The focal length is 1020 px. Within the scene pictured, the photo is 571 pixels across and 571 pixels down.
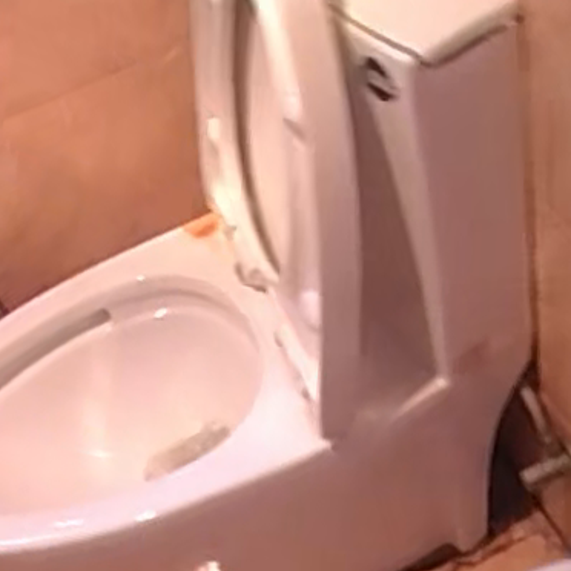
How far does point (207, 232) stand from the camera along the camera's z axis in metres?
1.27

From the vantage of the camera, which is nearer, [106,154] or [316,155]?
[316,155]

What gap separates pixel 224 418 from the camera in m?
1.25

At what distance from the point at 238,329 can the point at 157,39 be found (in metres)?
0.35

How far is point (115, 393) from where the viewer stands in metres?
1.26

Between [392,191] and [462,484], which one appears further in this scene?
[462,484]

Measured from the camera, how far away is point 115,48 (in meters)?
1.15

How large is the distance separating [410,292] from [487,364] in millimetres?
136

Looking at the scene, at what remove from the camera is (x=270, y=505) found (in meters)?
1.23

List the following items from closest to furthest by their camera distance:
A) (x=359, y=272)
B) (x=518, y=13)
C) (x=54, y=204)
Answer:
(x=518, y=13)
(x=359, y=272)
(x=54, y=204)

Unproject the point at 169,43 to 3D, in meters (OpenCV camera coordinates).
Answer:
(-0.130, -0.272, 1.156)

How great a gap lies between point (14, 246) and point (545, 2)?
80.1 cm

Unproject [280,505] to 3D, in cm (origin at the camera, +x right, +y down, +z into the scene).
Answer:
(-0.6, 26.7, 123.0)

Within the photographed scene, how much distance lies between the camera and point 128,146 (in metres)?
1.25

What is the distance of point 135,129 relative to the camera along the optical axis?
4.051 feet

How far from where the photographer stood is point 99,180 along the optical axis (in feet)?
4.19

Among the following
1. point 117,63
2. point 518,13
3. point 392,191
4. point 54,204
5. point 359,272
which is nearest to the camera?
point 518,13

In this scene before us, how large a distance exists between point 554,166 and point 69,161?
0.64 meters

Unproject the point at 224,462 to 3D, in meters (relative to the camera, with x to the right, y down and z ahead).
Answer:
(-0.062, 0.180, 1.035)

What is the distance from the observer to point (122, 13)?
1107 mm

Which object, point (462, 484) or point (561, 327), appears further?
point (462, 484)

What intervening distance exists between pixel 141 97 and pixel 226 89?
0.708 feet

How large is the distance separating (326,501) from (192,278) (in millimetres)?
313
